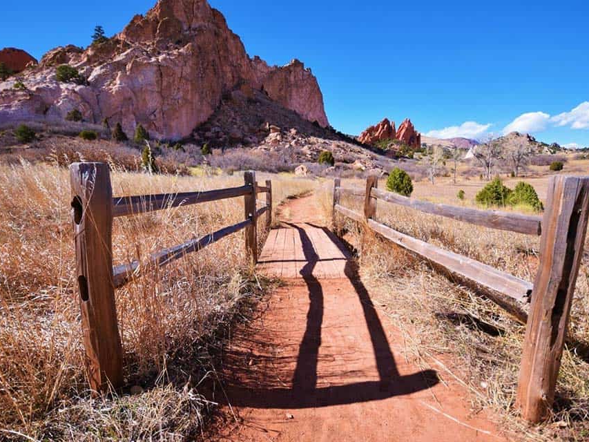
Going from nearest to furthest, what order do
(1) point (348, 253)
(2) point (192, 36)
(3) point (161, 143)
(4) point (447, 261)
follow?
(4) point (447, 261) → (1) point (348, 253) → (3) point (161, 143) → (2) point (192, 36)

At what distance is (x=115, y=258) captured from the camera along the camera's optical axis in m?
2.96

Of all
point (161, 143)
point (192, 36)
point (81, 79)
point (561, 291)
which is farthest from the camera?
point (192, 36)

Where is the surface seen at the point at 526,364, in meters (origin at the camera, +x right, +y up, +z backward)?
(1.35, -0.84, -1.68)

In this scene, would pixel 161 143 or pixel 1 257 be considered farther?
pixel 161 143

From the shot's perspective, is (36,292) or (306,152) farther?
(306,152)

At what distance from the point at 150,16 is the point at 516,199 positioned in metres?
78.2

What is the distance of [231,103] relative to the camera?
199 feet

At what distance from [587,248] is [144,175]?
9870 mm

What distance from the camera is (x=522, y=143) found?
36.4 metres

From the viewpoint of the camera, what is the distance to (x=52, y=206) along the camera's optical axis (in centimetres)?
498

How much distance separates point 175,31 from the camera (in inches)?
2364

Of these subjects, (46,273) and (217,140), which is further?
(217,140)

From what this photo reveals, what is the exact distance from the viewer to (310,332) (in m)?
2.70

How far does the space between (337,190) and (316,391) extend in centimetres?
505

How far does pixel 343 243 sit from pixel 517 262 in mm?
2838

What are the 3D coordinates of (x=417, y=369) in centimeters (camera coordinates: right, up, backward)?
(94, -114, -219)

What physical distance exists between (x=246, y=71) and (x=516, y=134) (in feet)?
194

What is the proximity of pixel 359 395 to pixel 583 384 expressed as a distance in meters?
1.43

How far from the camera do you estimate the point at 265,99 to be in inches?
2739

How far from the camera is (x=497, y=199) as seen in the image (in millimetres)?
11368

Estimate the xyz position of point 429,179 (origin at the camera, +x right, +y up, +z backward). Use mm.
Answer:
(16190, 4932, -34383)

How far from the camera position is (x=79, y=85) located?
45.8 m
